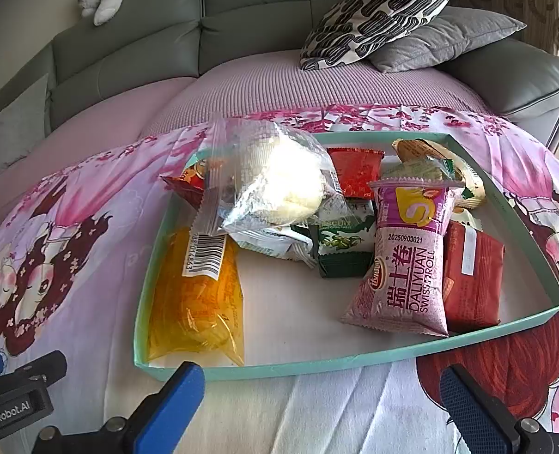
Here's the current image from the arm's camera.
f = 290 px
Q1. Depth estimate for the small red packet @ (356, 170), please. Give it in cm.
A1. ~25 centimeters

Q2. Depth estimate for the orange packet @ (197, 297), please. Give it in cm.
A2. ~15 centimeters

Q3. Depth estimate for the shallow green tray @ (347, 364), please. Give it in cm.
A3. ~13 centimeters

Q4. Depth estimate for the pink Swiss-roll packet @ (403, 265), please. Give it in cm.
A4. ~14 centimeters

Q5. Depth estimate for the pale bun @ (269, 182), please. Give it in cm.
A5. ~15 centimeters

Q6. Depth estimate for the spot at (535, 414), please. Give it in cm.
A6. ~10 centimeters

